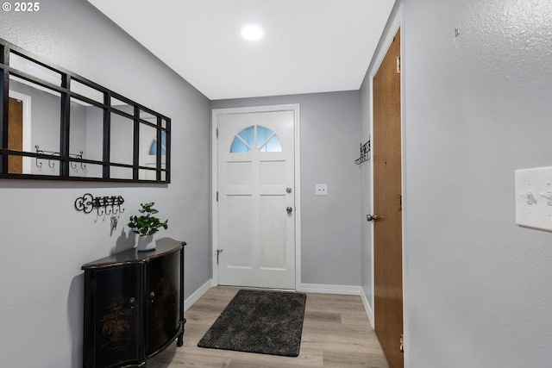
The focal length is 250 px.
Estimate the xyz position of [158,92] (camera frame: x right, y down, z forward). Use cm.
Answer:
(-102, -80, 217)

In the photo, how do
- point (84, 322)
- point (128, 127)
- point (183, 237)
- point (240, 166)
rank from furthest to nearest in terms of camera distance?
point (240, 166)
point (183, 237)
point (128, 127)
point (84, 322)

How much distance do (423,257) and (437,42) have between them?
0.90 meters

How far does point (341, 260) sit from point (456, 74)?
2442 millimetres

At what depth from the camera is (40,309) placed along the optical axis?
1226mm

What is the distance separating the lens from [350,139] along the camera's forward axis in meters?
2.91

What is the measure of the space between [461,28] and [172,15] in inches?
63.9

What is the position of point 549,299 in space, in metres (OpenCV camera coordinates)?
(0.54, 0.23, 0.49)

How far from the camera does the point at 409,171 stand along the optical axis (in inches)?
51.6

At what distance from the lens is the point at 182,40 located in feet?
6.23

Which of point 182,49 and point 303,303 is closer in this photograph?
point 182,49

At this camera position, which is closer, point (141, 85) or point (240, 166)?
point (141, 85)

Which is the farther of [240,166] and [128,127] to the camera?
[240,166]

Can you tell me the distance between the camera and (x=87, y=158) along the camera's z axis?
4.81 ft

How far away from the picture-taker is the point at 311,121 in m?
2.99

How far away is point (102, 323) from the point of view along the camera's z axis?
140cm

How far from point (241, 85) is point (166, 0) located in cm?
129

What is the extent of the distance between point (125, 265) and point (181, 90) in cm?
179

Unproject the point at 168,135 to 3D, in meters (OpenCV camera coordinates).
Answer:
(-0.97, -0.44, 2.26)

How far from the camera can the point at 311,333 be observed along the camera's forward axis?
211 cm

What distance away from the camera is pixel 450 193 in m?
0.89

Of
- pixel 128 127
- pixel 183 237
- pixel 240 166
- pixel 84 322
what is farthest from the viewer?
pixel 240 166

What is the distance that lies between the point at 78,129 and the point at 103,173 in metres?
0.29
